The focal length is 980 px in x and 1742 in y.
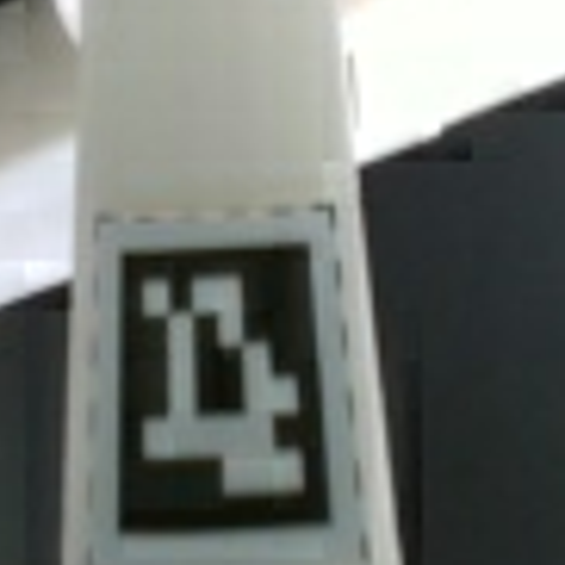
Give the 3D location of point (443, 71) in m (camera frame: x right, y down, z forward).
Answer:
(0.030, -0.022, 0.189)

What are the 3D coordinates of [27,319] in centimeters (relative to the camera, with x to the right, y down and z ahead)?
(-6.4, 0.5, 24.3)

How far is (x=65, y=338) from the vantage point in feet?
0.810

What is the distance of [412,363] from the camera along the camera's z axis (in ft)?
0.868

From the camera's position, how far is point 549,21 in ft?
0.614

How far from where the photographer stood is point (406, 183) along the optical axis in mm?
237

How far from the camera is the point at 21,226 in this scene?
191 millimetres

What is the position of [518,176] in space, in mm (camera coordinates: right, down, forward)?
(56, -14, 241)

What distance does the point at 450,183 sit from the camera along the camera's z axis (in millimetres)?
239

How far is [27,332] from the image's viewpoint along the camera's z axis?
0.244 m

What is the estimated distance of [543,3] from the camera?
0.185 meters

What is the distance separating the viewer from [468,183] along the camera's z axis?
0.240 metres
